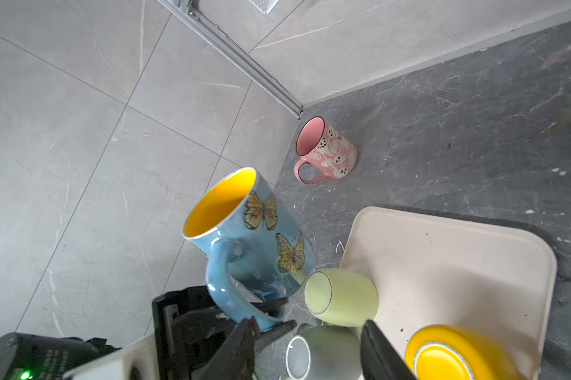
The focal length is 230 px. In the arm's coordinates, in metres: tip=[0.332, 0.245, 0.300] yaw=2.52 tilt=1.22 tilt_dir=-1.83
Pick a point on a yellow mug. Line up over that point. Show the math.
Yellow mug: pixel (462, 366)
Spot straight below the gripper: (445, 347)
Gap right in the picture ≈ 0.010 m
Gap up in the picture ≈ -0.014 m
Picture right, in the arm's axes = (cos(yaw), sin(yaw)) = (cos(2.52), sin(2.52)) = (-0.813, 0.582)
Picture up, in the arm's axes = (-sin(yaw), cos(yaw)) = (-0.582, -0.813)
Move = gap right × picture right + gap up × picture up = 0.010 × (-0.813, 0.582) + (-0.014) × (-0.582, -0.813) = (0.000, 0.017) m
New position = tip + move = (0.332, 0.245) + (0.000, 0.017) = (0.332, 0.262) m
Distance to move = √(0.000² + 0.017²) = 0.017 m
Lined up before the move (within 0.02 m)? 0.017 < 0.02, so yes
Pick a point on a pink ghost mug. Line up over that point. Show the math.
Pink ghost mug: pixel (324, 149)
Spot straight below the gripper: (445, 347)
Gap right in the picture ≈ -0.116 m
Gap up in the picture ≈ 0.322 m
Picture right, in the arm's axes = (cos(yaw), sin(yaw)) = (cos(2.52), sin(2.52)) = (-0.813, 0.582)
Picture up, in the arm's axes = (-sin(yaw), cos(yaw)) = (-0.582, -0.813)
Move = gap right × picture right + gap up × picture up = -0.116 × (-0.813, 0.582) + 0.322 × (-0.582, -0.813) = (-0.093, -0.329) m
New position = tip + move = (0.332, 0.245) + (-0.093, -0.329) = (0.239, -0.084) m
Distance to move = √((-0.093)² + (-0.329)²) = 0.342 m
Lined up before the move (within 0.02 m)? 0.342 ≥ 0.02, so no
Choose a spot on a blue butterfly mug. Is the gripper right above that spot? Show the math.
Blue butterfly mug: pixel (248, 236)
Spot straight below the gripper: (445, 347)
Gap right in the picture ≈ -0.074 m
Gap up in the picture ≈ 0.070 m
Picture right, in the arm's axes = (cos(yaw), sin(yaw)) = (cos(2.52), sin(2.52)) = (-0.813, 0.582)
Picture up, in the arm's axes = (-sin(yaw), cos(yaw)) = (-0.582, -0.813)
Move = gap right × picture right + gap up × picture up = -0.074 × (-0.813, 0.582) + 0.070 × (-0.582, -0.813) = (0.019, -0.100) m
New position = tip + move = (0.332, 0.245) + (0.019, -0.100) = (0.351, 0.145) m
Distance to move = √(0.019² + (-0.100)²) = 0.102 m
Lined up (within 0.02 m)? 0.102 ≥ 0.02, so no
